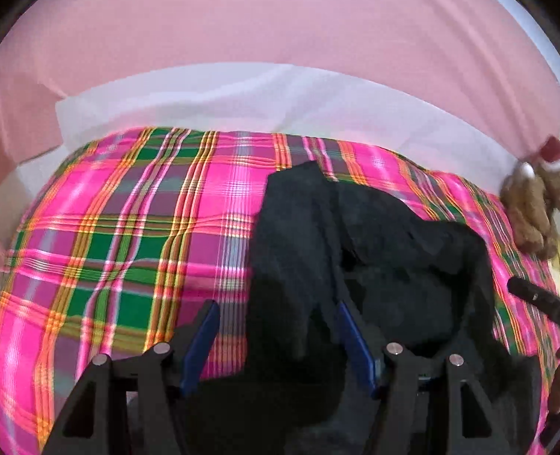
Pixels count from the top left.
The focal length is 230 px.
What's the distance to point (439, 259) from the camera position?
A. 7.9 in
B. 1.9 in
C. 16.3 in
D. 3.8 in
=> A
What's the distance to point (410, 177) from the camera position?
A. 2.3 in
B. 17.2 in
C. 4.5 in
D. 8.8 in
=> B
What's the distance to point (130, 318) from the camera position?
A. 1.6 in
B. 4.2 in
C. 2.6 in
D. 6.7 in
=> D
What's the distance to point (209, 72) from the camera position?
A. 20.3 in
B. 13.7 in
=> B
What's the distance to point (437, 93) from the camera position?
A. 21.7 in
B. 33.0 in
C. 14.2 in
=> C
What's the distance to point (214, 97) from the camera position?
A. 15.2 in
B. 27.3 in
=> A
